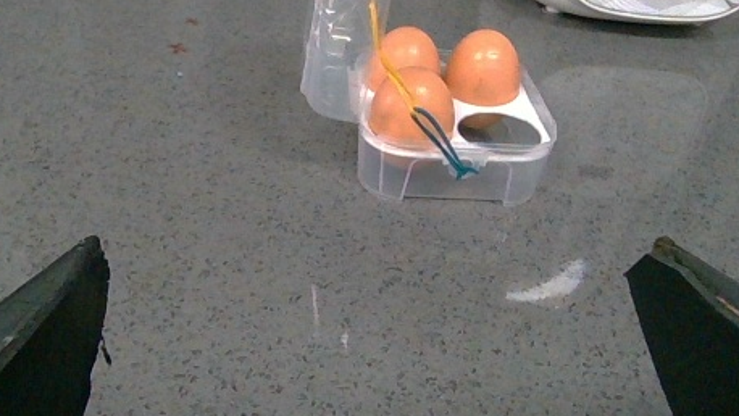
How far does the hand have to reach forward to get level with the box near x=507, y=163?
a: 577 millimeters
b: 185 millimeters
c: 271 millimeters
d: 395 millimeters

b

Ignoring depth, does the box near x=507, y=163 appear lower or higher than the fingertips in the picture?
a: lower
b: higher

b

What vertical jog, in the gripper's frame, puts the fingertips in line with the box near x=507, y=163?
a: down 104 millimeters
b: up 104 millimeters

a

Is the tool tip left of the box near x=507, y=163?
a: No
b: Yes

b

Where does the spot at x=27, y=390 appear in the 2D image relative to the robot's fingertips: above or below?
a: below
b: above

a

